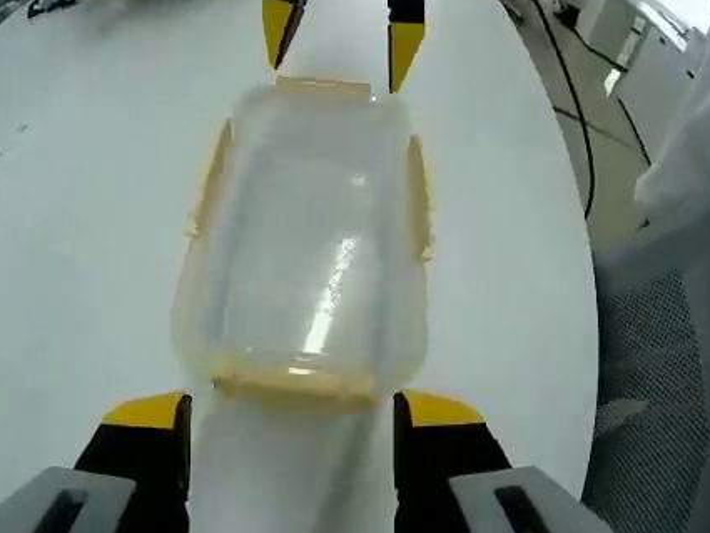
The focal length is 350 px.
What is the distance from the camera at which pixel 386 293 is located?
9.05 inches

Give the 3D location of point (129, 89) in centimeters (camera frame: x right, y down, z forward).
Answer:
(-24.0, -18.9, 29.0)

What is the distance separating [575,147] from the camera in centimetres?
157.7

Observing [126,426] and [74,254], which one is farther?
[74,254]

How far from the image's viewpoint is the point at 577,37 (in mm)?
2422

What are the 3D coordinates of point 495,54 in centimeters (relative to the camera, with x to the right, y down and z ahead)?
(20.9, -28.9, 40.7)

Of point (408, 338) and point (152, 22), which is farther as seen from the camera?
point (152, 22)

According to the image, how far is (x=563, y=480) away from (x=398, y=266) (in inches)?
8.17

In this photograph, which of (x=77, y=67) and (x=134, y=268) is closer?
(x=134, y=268)

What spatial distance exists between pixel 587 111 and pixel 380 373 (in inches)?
96.04

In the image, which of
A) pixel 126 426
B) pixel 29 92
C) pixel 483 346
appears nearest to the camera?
pixel 126 426

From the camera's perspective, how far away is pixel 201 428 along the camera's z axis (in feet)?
0.584

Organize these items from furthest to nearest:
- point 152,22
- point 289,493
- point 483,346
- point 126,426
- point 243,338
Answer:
point 152,22
point 483,346
point 243,338
point 289,493
point 126,426

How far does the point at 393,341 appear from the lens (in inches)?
8.55

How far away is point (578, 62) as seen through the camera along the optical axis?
2140mm

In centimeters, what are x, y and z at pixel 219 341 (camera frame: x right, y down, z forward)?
(-8.0, 4.7, 20.0)

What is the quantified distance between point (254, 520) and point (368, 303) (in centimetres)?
15.3

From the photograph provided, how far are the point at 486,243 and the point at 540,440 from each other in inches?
6.09

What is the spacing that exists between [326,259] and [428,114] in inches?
7.51

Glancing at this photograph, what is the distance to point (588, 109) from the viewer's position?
1808 millimetres

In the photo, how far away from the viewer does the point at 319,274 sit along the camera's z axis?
228 millimetres

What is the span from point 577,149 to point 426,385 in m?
1.919

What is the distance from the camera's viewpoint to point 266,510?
163mm
